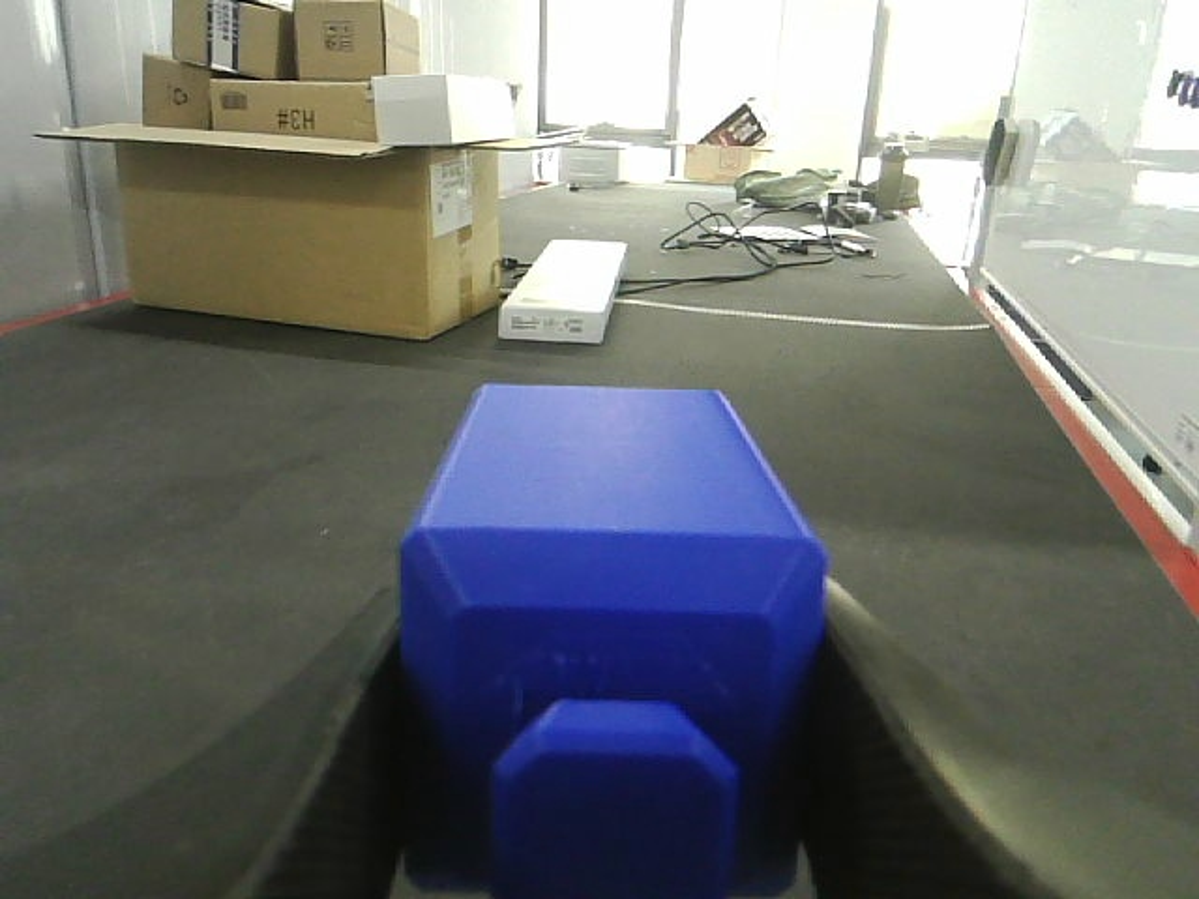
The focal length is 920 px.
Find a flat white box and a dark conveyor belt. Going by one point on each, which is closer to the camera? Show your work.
Flat white box: pixel (564, 289), depth ≈ 132.2 cm
Dark conveyor belt: pixel (208, 487), depth ≈ 75.7 cm
Comparison: 75.7 < 132.2
Closer: dark conveyor belt
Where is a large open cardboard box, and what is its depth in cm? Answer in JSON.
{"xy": [283, 233], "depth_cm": 119.6}
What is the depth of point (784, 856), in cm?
10.5
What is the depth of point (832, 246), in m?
2.101
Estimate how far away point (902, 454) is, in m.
0.887
